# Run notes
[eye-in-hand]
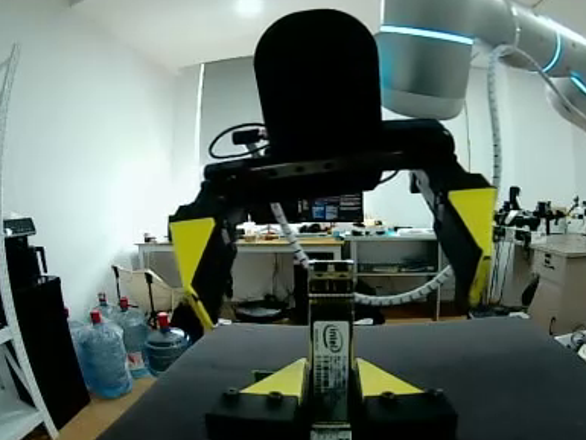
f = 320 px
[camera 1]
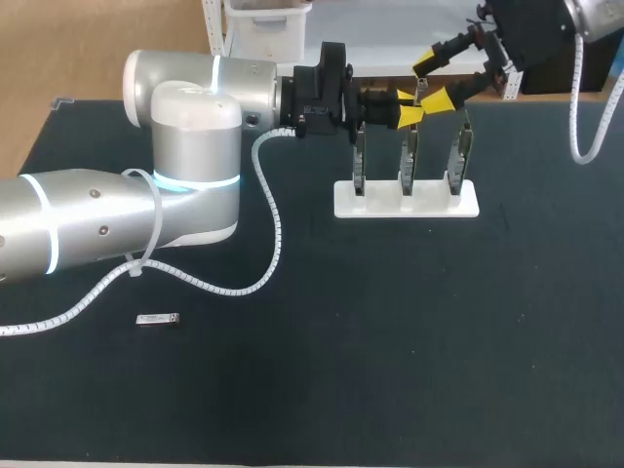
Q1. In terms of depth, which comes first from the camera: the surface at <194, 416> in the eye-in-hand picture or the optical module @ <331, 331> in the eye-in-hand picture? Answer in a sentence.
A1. Looking at the surface at <194, 416> in the eye-in-hand picture and the optical module @ <331, 331> in the eye-in-hand picture, the camera sits closer to the optical module @ <331, 331> in the eye-in-hand picture.

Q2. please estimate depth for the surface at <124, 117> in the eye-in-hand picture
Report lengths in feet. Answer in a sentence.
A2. From where the picture was taken, the surface at <124, 117> in the eye-in-hand picture is about 8 feet away.

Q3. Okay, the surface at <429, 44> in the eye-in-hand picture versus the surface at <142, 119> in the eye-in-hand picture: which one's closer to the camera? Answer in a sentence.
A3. Weighing the surface at <429, 44> in the eye-in-hand picture against the surface at <142, 119> in the eye-in-hand picture for camera distance, the nearer is the surface at <429, 44> in the eye-in-hand picture.

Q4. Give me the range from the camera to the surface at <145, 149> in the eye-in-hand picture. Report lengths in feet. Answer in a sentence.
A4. The surface at <145, 149> in the eye-in-hand picture sits 9 feet from the camera.

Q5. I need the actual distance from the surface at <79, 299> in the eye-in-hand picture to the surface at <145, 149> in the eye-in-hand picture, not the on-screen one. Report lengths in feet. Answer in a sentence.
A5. The distance separating the surface at <79, 299> in the eye-in-hand picture and the surface at <145, 149> in the eye-in-hand picture is roughly 5 feet.

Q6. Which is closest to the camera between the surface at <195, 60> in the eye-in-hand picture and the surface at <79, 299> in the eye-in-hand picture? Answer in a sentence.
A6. Out of the surface at <195, 60> in the eye-in-hand picture and the surface at <79, 299> in the eye-in-hand picture, closest to the camera is the surface at <79, 299> in the eye-in-hand picture.

